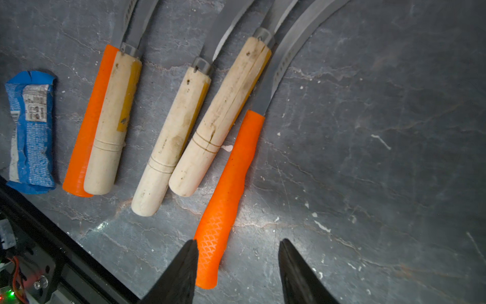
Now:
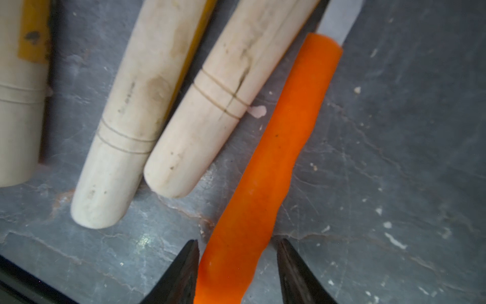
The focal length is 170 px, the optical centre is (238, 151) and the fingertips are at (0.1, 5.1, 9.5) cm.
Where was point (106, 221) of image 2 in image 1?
[149, 211]
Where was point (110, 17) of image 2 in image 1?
[156, 107]
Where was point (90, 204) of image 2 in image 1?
[142, 200]
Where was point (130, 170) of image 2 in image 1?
[162, 182]
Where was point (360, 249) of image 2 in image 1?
[301, 233]
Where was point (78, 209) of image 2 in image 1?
[135, 203]
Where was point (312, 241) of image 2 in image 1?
[269, 228]
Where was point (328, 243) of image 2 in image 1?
[279, 229]
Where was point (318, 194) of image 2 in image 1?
[268, 195]
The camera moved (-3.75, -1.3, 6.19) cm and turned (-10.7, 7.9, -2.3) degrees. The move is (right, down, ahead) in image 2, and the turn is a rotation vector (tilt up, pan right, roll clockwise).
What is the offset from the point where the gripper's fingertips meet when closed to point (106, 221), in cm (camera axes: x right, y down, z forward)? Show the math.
Match in image 1: (149, 211)
Lens distortion: small
With the camera's turn undone = (149, 211) rotated by (10.7, -7.9, 2.3) degrees = (120, 177)
Parallax in y = 177 - 221 = -44 px
Pixels from centre = 177 - 151 = 26 px
Depth = (focal length * move down - pixels from centre * move ahead) / parallax = (170 * (-1.3) - 26 * 6.19) / (-44) = (-221 - 160.94) / (-44) = -381.94 / (-44) = 8.7 cm
Right of the camera: about -6.7 cm
Down from the camera: about 3.3 cm
From the fingertips = (right, down, depth) - fingertips = (-6.7, 3.3, 8.7) - (0.1, 5.1, 9.5) = (-6.8, -1.8, -0.8) cm
Would closing now pinch that exact spot? no
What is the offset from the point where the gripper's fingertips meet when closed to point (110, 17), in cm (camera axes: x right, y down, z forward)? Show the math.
Match in image 1: (156, 107)
Lens distortion: small
With the camera's turn undone = (156, 107) rotated by (10.7, -7.9, 2.3) degrees = (120, 61)
Parallax in y = 61 - 17 = 44 px
Pixels from centre = 61 - 151 = -90 px
Depth = (focal length * move down - pixels from centre * move ahead) / parallax = (170 * (-1.3) - (-90) * 6.19) / 44 = (-221 - (-557.1)) / 44 = 336.1 / 44 = 7.6 cm
Right of the camera: about -5.8 cm
Down from the camera: about -5.6 cm
From the fingertips = (right, down, depth) - fingertips = (-5.8, -5.6, 7.6) - (0.1, 5.1, 9.5) = (-5.9, -10.7, -1.9) cm
Would closing now pinch that exact spot? no
